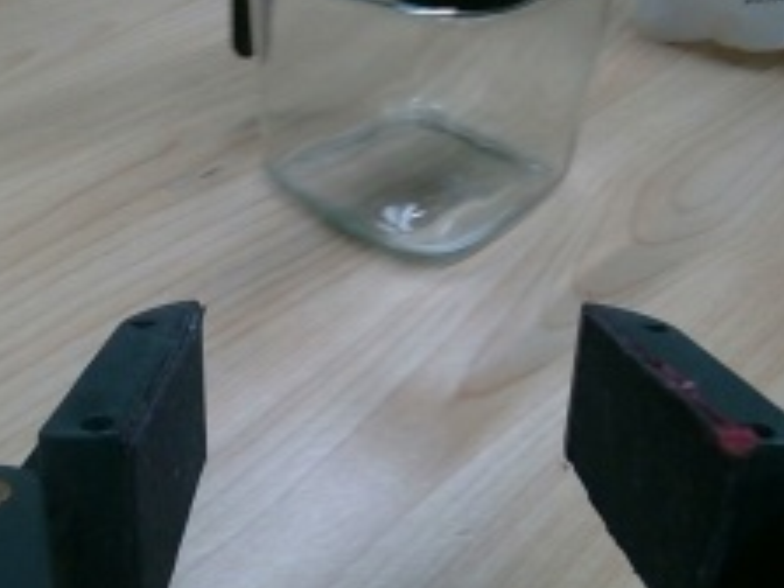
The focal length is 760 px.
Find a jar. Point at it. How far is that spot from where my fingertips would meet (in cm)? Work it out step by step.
Where the fingertips would meet: pixel (380, 369), depth ≈ 11.4 cm
Jar: pixel (421, 8), depth ≈ 14.9 cm
Forward = object depth − fingertip depth = 14.9 − 11.4 = 3.5 cm
Right of the fingertips ≈ 1.1 cm
Down from the fingertips ≈ -6.8 cm
Straight-line distance = √(forward² + right² + down²) = √(3.5² + 1.1² + (-6.8)²) = 7.7 cm
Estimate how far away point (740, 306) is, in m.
0.185
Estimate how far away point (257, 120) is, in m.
0.251
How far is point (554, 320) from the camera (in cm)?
18.1
